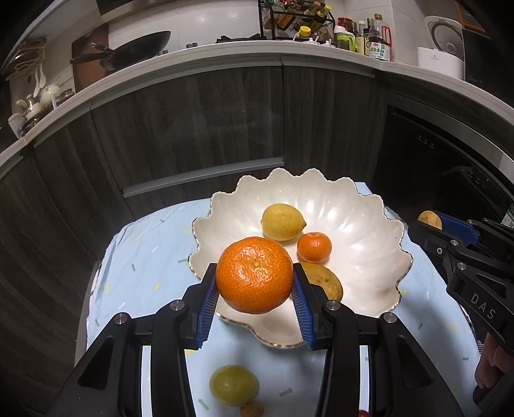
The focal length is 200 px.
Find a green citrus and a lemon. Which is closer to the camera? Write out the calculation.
Green citrus: at (232, 385), depth ≈ 12.8 cm
Lemon: at (282, 222), depth ≈ 26.5 cm
Depths: 12.8 < 26.5
Closer to the camera: green citrus
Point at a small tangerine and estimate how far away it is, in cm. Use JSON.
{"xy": [314, 246], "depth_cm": 24.1}
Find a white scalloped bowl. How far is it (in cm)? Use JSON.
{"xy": [366, 230], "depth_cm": 27.0}
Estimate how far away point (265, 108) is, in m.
0.520
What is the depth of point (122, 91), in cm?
37.9
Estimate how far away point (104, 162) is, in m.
0.498
